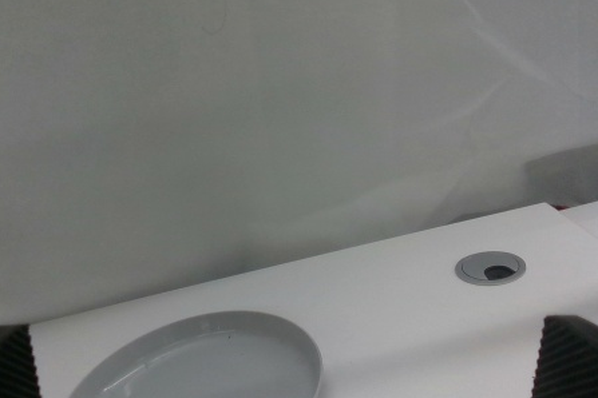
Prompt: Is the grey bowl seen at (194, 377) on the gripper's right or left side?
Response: Pretty sure it's left.

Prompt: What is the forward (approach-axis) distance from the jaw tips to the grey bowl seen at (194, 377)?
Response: I'd say 28.6 cm.

